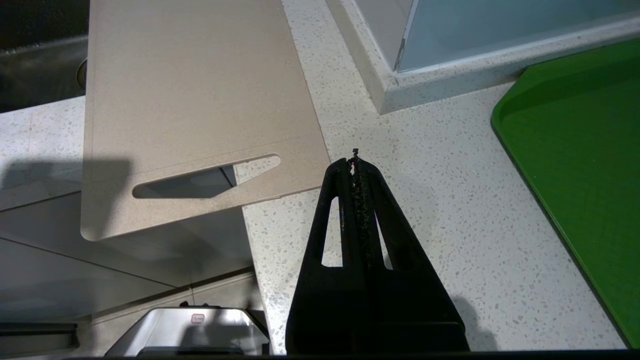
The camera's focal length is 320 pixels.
Camera-to-spot at (x=75, y=175) range? Give it in inches. Number only.
14.0
Quick one: depth of the spot at (x=497, y=55)? Give it in inches. Number only.
13.4
Say which is nearer to the lens: the spot at (x=598, y=22) or the spot at (x=194, y=285).
spot at (x=598, y=22)
